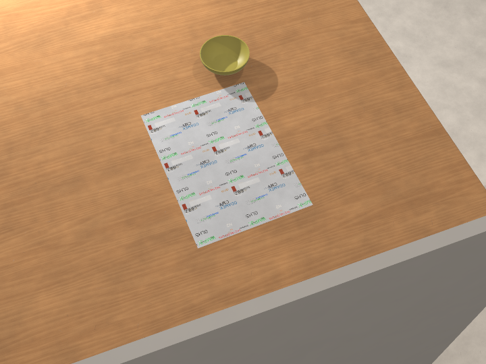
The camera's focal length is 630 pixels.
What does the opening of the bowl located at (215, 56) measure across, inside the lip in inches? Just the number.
3.7

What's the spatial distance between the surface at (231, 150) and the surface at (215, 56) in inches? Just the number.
8.9

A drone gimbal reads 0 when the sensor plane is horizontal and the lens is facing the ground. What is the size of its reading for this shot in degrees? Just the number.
32

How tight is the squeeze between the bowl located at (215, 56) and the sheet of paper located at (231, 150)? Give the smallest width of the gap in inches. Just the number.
0.8

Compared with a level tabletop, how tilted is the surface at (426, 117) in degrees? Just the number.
0

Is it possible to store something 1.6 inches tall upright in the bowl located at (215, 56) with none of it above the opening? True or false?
false

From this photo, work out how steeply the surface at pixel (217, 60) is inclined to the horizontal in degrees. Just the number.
1

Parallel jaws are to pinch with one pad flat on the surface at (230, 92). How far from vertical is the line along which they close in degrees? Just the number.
0

